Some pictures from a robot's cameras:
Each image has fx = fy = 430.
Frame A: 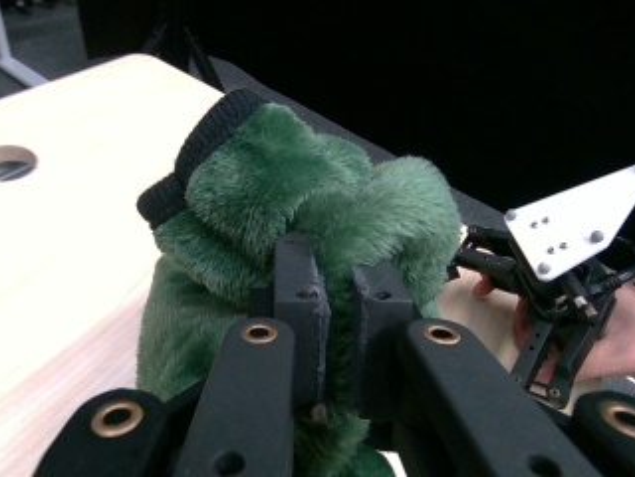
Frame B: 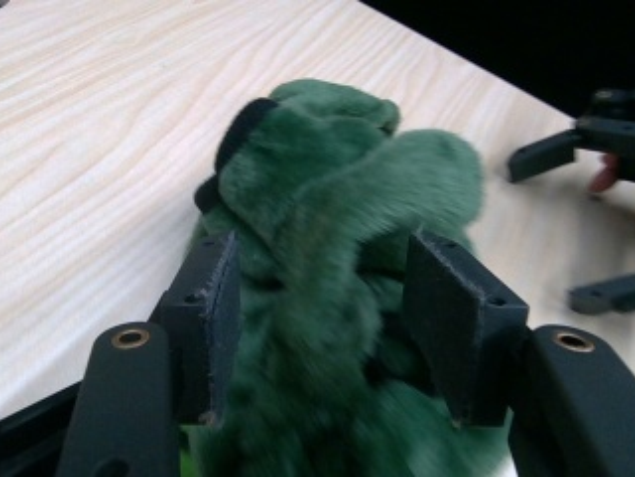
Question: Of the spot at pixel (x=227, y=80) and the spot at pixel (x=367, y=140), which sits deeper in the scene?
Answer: spot at pixel (x=227, y=80)

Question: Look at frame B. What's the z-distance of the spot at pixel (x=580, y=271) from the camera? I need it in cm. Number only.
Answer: 26.5

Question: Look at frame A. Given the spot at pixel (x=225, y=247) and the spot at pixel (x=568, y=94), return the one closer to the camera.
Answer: spot at pixel (x=225, y=247)

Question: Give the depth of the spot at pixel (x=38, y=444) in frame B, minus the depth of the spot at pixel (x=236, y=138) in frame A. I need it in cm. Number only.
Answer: -8.0

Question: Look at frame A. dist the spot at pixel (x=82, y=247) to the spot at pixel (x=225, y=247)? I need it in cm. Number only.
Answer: 24.0

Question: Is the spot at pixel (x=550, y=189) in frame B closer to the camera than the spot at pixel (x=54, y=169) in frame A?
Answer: yep

